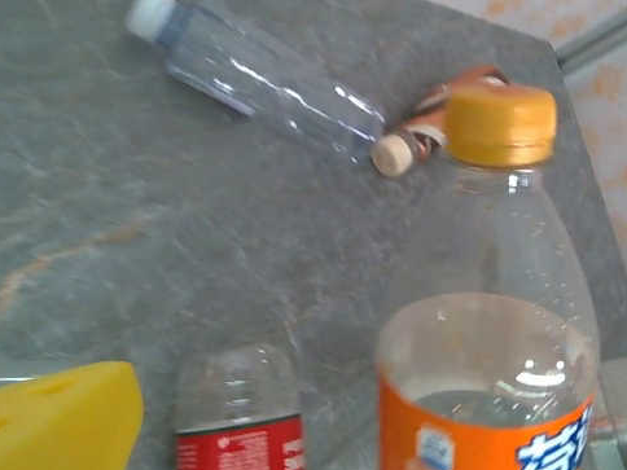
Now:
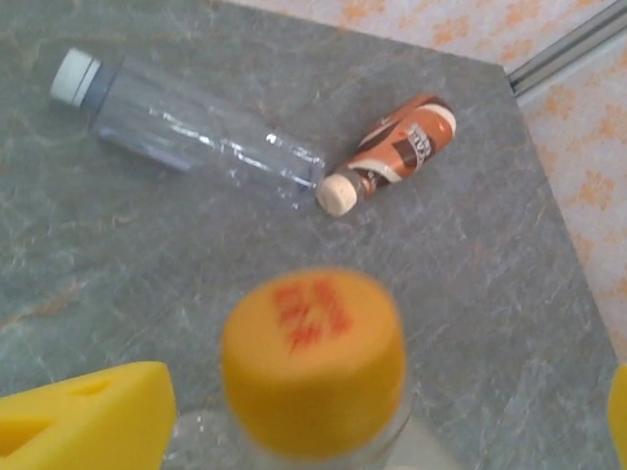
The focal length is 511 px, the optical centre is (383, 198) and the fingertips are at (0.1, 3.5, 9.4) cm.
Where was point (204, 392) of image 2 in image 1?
[259, 332]
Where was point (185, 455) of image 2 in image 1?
[252, 382]
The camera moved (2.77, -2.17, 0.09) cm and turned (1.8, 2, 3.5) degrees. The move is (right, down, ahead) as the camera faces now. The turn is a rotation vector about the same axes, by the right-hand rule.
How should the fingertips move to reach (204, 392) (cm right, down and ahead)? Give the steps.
Match in image 1: (259, 332)
Lens distortion: small
Corrected for the turn = (259, 332) rotated by (-1.8, -2, -3.5) degrees = (248, 359)
Shift in x = 248 - 204 = 44 px
Pixels from centre = 248 - 383 = -135 px
Depth = (focal length · move right - pixels from centre · move ahead) / shift = (511 · 2.77 - (-135) · 0.09) / 44 = (1415.47 - (-12.15)) / 44 = 1427.62 / 44 = 32.4 cm
Right of the camera ≈ -11.5 cm
Down from the camera ≈ 12.5 cm
Offset = (right, down, depth) - fingertips = (-11.5, 12.5, 32.4) - (0.1, 3.5, 9.4) = (-11.6, 9.0, 23.0) cm
Would the fingertips close on that exact spot? no
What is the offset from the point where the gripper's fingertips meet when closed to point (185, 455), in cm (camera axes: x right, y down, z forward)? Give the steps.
Match in image 1: (252, 382)
Lens distortion: small
Corrected for the turn = (252, 382) rotated by (-1.8, -2, -3.5) degrees = (243, 411)
Shift in x = 243 - 185 = 58 px
Pixels from centre = 243 - 383 = -140 px
Depth = (focal length · move right - pixels from centre · move ahead) / shift = (511 · 2.77 - (-140) · 0.09) / 58 = (1415.47 - (-12.6)) / 58 = 1428.07 / 58 = 24.6 cm
Right of the camera ≈ -9.7 cm
Down from the camera ≈ 12.5 cm
Offset = (right, down, depth) - fingertips = (-9.7, 12.5, 24.6) - (0.1, 3.5, 9.4) = (-9.8, 9.0, 15.2) cm
Would the fingertips close on that exact spot? no
